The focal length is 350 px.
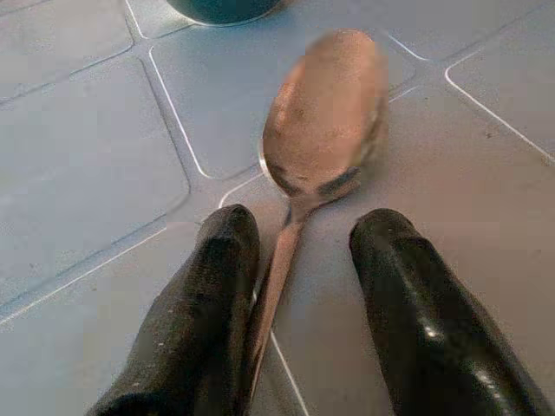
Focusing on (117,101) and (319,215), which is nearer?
(319,215)

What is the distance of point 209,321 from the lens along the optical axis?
0.203ft

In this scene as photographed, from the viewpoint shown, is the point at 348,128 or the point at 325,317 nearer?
the point at 325,317

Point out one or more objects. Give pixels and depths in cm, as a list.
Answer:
- spoon (325, 113): 12.9 cm

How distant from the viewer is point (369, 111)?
5.13 inches

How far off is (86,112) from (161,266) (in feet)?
0.281

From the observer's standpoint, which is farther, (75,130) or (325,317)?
(75,130)

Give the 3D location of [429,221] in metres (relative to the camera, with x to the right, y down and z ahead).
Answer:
(0.046, 0.005, 0.107)

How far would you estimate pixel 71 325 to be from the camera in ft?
0.322

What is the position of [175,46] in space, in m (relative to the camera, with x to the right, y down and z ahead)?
(-0.049, -0.076, 0.169)

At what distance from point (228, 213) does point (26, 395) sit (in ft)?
0.220

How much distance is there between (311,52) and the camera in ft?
0.428

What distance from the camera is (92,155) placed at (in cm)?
13.3

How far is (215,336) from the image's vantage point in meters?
0.062

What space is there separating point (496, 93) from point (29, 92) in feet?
0.655

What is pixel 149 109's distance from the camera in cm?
14.5

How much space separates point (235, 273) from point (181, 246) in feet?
0.130

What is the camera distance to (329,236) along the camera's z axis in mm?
106
